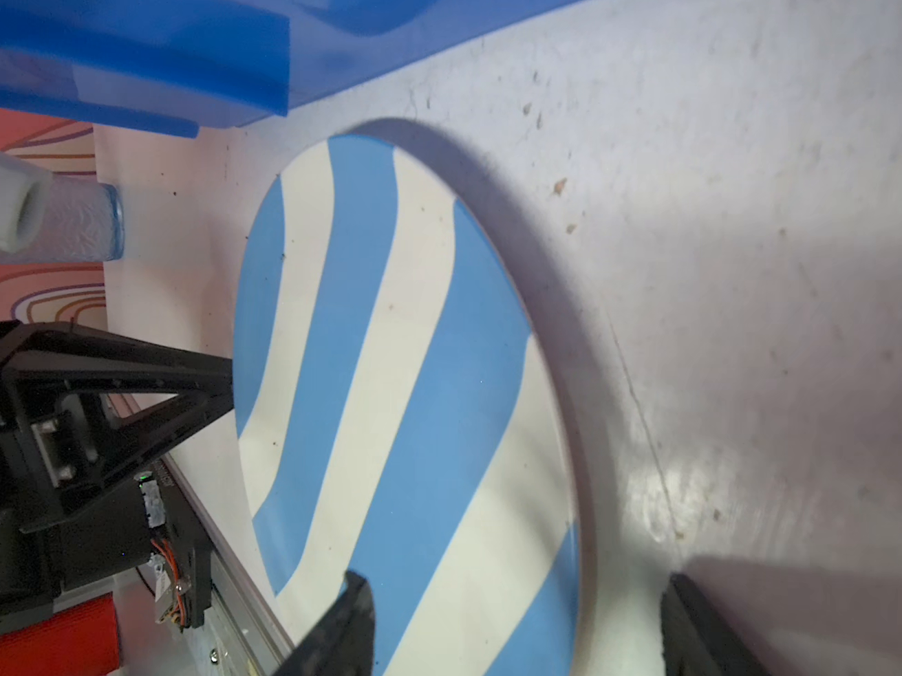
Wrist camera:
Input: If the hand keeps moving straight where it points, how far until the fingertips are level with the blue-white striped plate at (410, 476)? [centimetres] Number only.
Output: 5
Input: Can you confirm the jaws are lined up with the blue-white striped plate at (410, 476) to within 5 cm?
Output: Yes.
